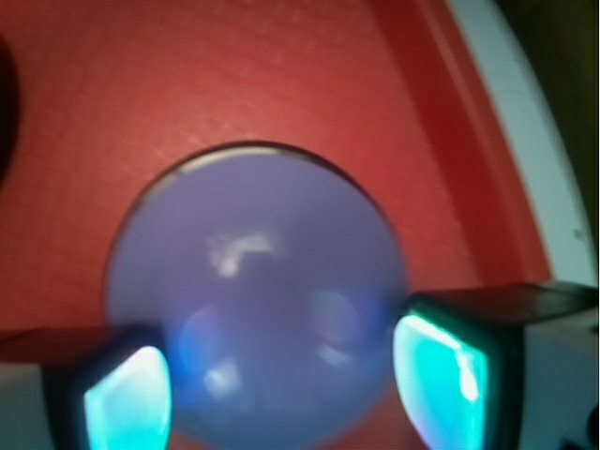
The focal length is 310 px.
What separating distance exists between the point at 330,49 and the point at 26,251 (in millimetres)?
123

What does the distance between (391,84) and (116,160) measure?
0.099 metres

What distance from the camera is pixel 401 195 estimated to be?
0.364 ft

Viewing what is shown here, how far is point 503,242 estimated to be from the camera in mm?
101

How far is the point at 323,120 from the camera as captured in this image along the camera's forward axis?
0.107 metres

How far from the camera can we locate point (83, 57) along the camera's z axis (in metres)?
0.096

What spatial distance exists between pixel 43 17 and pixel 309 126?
3.93 inches

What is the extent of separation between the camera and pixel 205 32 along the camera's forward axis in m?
0.102

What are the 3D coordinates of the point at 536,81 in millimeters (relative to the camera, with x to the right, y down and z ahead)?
(110, -65, 123)

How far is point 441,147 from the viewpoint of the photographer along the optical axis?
0.357 feet

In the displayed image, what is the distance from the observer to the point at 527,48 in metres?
0.121

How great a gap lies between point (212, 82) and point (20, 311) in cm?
9.8

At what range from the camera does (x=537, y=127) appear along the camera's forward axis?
0.409ft

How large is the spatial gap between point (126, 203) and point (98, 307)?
0.112ft

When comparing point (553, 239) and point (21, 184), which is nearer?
point (21, 184)

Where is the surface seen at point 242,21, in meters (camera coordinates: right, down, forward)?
(-0.015, -0.072, 0.104)

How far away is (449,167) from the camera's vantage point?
10.9 centimetres

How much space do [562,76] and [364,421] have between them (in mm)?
160

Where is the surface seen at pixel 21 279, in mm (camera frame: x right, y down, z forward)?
(-85, 16, 93)

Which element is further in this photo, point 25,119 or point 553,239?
point 553,239
